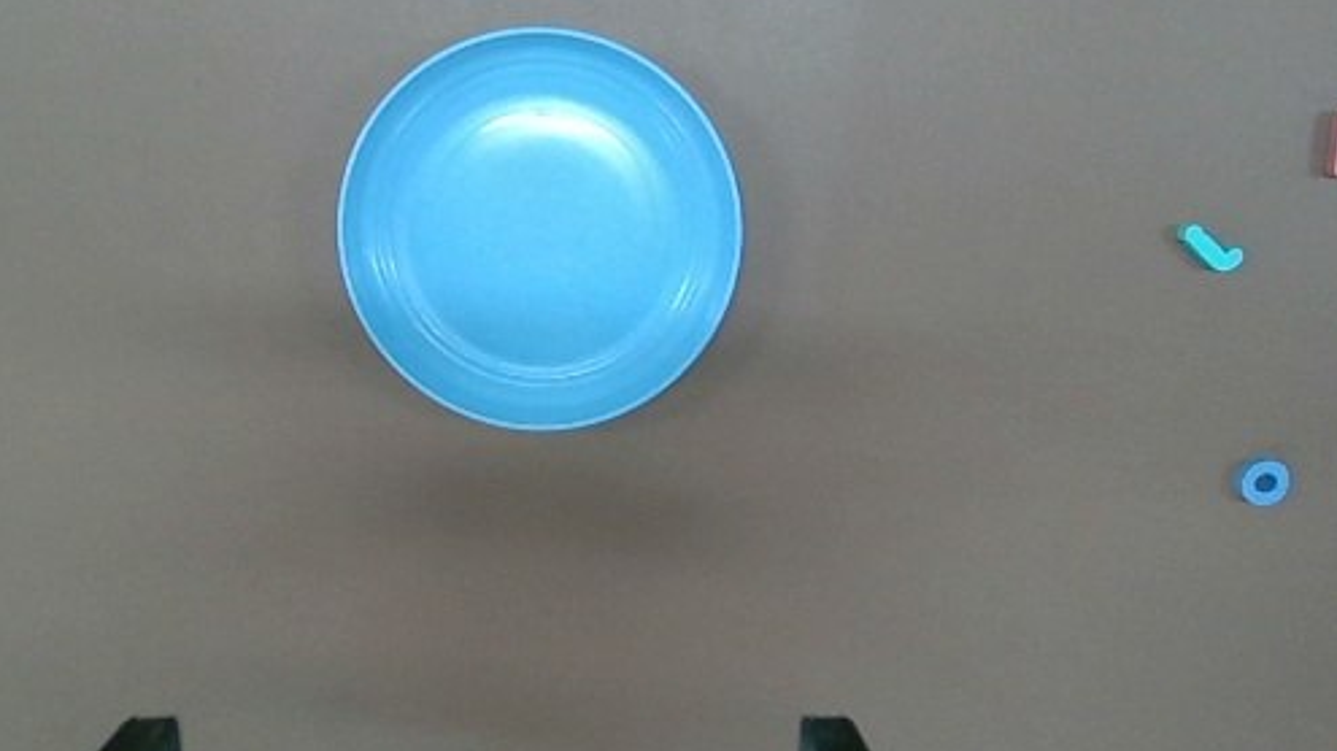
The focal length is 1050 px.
true width of the blue plate = 19.6 cm
range to the blue plate = 52.9 cm
